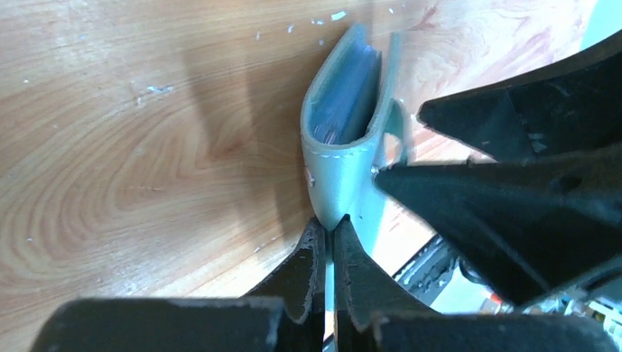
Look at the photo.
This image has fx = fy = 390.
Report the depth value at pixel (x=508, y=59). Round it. 33cm.
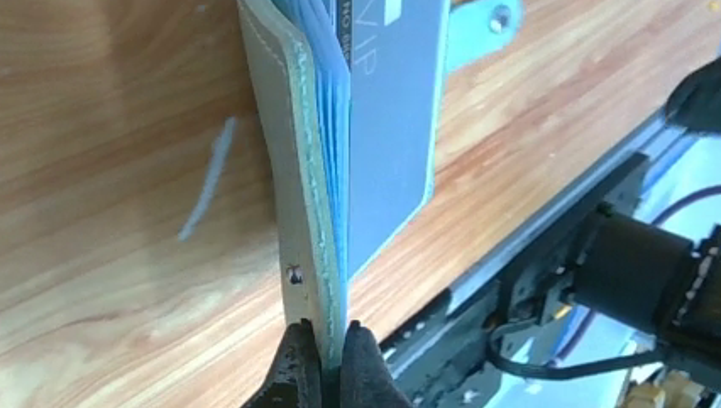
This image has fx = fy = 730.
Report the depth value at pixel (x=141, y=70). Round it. 16cm.
